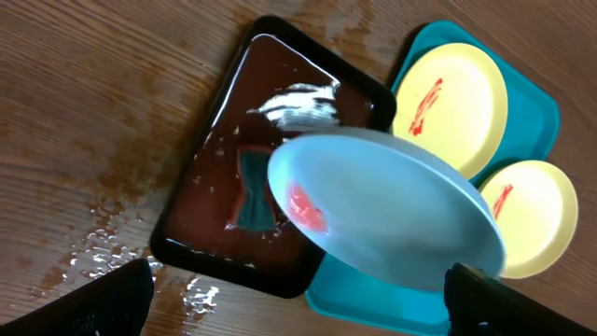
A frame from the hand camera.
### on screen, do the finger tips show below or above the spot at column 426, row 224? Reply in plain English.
In the frame, the finger tips are below the spot at column 426, row 224.

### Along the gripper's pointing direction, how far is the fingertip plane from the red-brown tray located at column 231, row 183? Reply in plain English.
Along the tool axis, the red-brown tray located at column 231, row 183 sits beyond the tool tip by 23.0 centimetres.

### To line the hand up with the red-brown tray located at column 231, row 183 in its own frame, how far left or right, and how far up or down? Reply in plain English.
In the gripper's frame, pointing the fingers straight at the red-brown tray located at column 231, row 183 calls for a shift of 7.8 centimetres left and 9.4 centimetres down.

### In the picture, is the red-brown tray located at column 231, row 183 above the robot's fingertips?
Yes.

